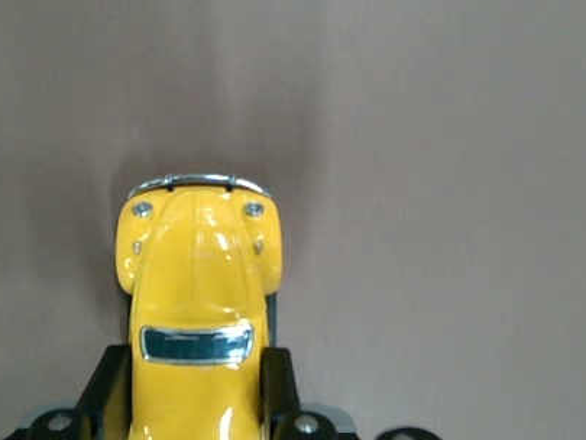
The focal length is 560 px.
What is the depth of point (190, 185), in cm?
15.8
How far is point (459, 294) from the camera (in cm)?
18.1
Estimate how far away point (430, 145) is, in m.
0.17
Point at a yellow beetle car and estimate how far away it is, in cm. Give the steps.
Position in the image: (197, 235)
Edge pixels: (132, 347), (264, 347)
Span in pixels = 264 - 132 = 132 px
Real span ≈ 3.4 cm
Distance = focal length × real span / span in pixels = 560 × 3.4 / 132 = 14.4 cm
